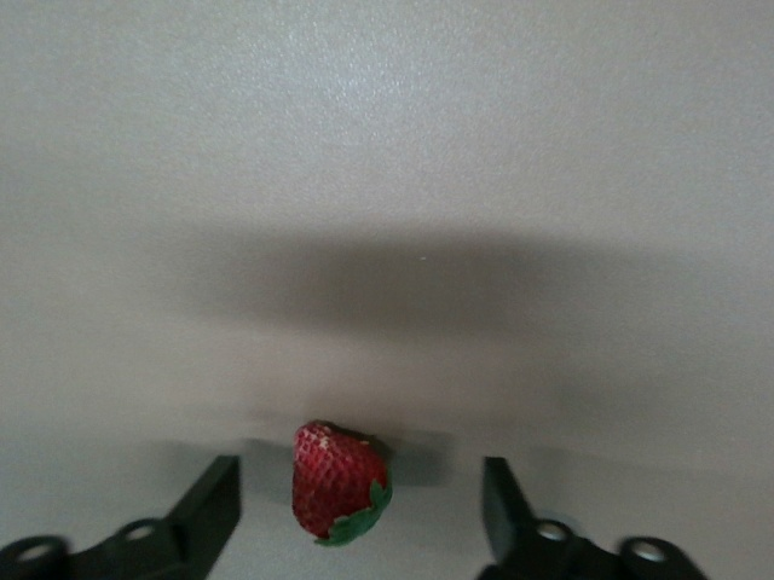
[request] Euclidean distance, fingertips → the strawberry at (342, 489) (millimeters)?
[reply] 27 millimeters.
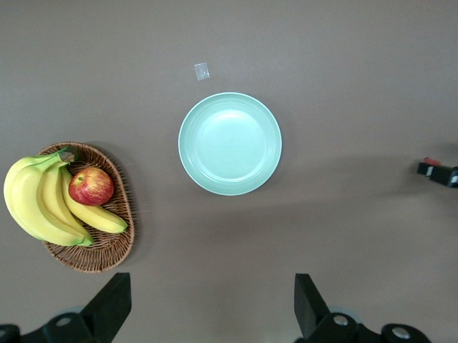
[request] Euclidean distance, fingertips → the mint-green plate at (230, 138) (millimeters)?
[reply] 404 millimeters.
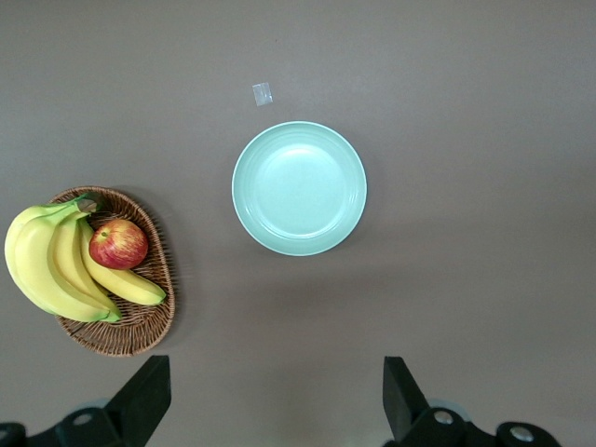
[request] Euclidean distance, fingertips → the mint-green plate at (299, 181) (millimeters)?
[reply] 403 millimeters.
